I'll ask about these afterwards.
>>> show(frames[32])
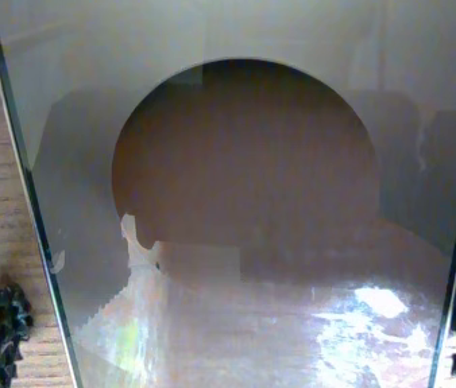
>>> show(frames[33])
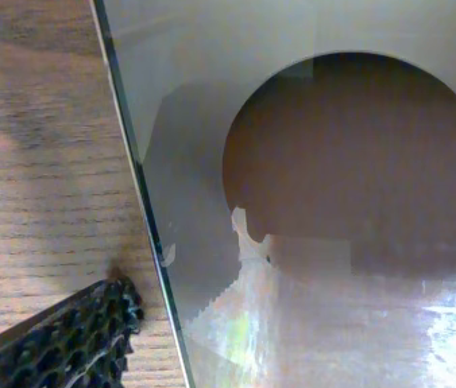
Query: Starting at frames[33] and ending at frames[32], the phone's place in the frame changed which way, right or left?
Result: left
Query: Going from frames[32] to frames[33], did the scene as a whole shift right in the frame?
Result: yes
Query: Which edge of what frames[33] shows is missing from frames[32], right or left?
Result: left
